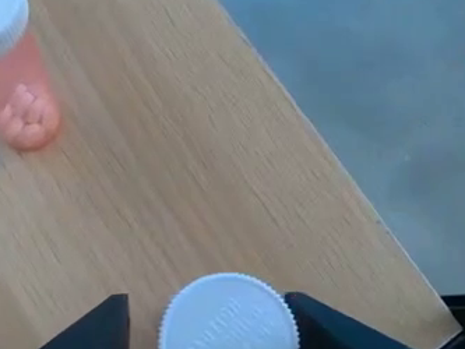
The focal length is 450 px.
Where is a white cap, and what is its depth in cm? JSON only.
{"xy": [228, 344], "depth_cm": 8.5}
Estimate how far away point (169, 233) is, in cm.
15.2
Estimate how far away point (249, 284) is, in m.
0.087
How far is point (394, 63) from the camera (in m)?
1.267
